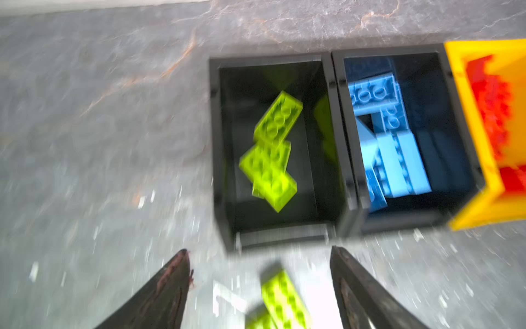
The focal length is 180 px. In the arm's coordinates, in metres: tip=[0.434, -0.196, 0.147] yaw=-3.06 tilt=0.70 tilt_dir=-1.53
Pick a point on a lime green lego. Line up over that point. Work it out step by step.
Lime green lego: at (282, 299)
Going straight down, the gripper lands at: (258, 234)
Gap right in the picture ≈ 0.025 m
Gap up in the picture ≈ -0.063 m
Picture right, in the arm's axes = (cos(yaw), sin(yaw)) = (cos(-3.06), sin(-3.06)) = (-0.997, -0.082)
Picture up, in the arm's axes = (-sin(yaw), cos(yaw)) = (0.082, -0.997)
Move = gap right × picture right + gap up × picture up = 0.025 × (-0.997, -0.082) + (-0.063) × (0.082, -0.997) = (-0.030, 0.061) m
Target = tip + move = (0.434, -0.196) + (-0.030, 0.061) = (0.404, -0.135) m
Distance to move = √((-0.030)² + 0.061²) = 0.068 m
Lined up before moving (within 0.02 m)? 0.068 ≥ 0.02, so no
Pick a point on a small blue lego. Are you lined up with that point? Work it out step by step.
Small blue lego: at (373, 93)
Going straight down, the gripper lands at: (258, 234)
Gap right in the picture ≈ 0.135 m
Gap up in the picture ≈ 0.144 m
Picture right, in the arm's axes = (cos(yaw), sin(yaw)) = (cos(-3.06), sin(-3.06)) = (-0.997, -0.082)
Picture up, in the arm's axes = (-sin(yaw), cos(yaw)) = (0.082, -0.997)
Move = gap right × picture right + gap up × picture up = 0.135 × (-0.997, -0.082) + 0.144 × (0.082, -0.997) = (-0.123, -0.155) m
Target = tip + move = (0.434, -0.196) + (-0.123, -0.155) = (0.311, -0.351) m
Distance to move = √((-0.123)² + (-0.155)²) = 0.198 m
Lined up (within 0.02 m)? 0.198 ≥ 0.02, so no
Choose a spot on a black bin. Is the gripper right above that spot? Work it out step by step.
Black bin: at (247, 81)
Going straight down, the gripper lands at: (258, 234)
Gap right in the picture ≈ -0.011 m
Gap up in the picture ≈ 0.145 m
Picture right, in the arm's axes = (cos(yaw), sin(yaw)) = (cos(-3.06), sin(-3.06)) = (-0.997, -0.082)
Picture up, in the arm's axes = (-sin(yaw), cos(yaw)) = (0.082, -0.997)
Move = gap right × picture right + gap up × picture up = -0.011 × (-0.997, -0.082) + 0.145 × (0.082, -0.997) = (0.023, -0.144) m
Target = tip + move = (0.434, -0.196) + (0.023, -0.144) = (0.457, -0.340) m
Distance to move = √(0.023² + (-0.144)²) = 0.146 m
Lined up (within 0.02 m)? 0.146 ≥ 0.02, so no
